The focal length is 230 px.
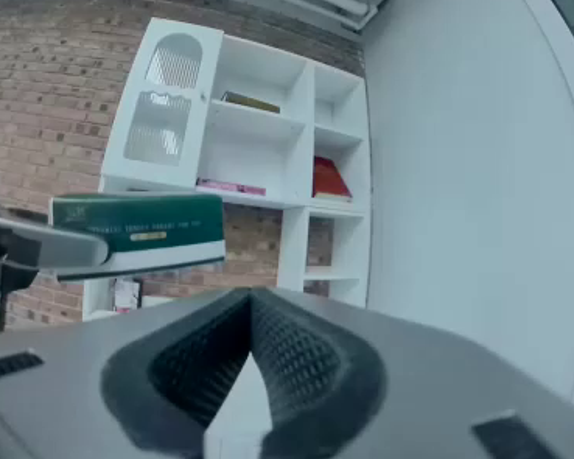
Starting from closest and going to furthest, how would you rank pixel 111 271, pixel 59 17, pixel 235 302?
pixel 235 302 → pixel 111 271 → pixel 59 17

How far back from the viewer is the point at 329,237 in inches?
50.09

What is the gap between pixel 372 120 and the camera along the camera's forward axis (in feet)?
4.558

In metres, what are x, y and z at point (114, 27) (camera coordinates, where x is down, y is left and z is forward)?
(-1.061, 0.921, 0.742)

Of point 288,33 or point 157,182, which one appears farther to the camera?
point 288,33

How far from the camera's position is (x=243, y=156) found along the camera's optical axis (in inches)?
39.43

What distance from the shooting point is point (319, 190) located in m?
0.937

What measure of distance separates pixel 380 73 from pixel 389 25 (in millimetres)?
351

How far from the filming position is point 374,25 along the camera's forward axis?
1.273 metres

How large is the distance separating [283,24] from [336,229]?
133.7 centimetres

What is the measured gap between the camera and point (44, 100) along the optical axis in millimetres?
644

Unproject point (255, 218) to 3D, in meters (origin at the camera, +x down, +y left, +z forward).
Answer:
(-0.049, 0.146, 1.110)

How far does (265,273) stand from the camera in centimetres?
114.1

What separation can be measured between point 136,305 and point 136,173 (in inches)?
21.43

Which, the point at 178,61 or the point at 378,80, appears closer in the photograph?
the point at 178,61

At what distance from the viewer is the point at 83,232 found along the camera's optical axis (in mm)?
137

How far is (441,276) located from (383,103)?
1019mm

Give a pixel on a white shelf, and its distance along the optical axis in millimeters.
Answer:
(257, 150), 1027 millimeters
